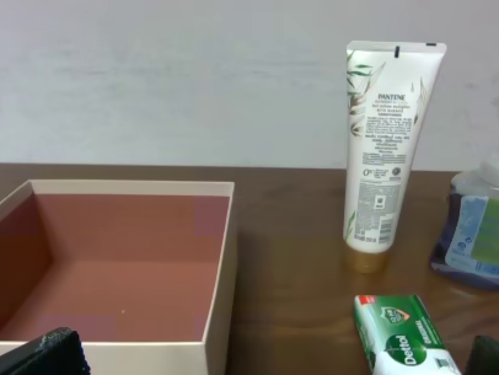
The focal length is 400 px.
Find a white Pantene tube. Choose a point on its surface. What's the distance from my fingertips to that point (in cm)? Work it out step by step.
Where the fingertips would meet: pixel (268, 366), depth ≈ 9.5 cm
White Pantene tube: pixel (391, 68), depth ≈ 31.5 cm
Forward = object depth - fingertip depth = 31.5 - 9.5 = 22.0 cm
Right of the fingertips ≈ 9.7 cm
Down from the fingertips ≈ -15.5 cm
Distance = √(forward² + right² + down²) = √(22.0² + 9.7² + (-15.5)²) = 28.6 cm
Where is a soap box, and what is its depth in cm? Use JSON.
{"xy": [416, 374], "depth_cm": 26.2}
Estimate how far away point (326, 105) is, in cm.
57.9
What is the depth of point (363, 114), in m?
0.332
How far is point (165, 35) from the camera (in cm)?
53.3
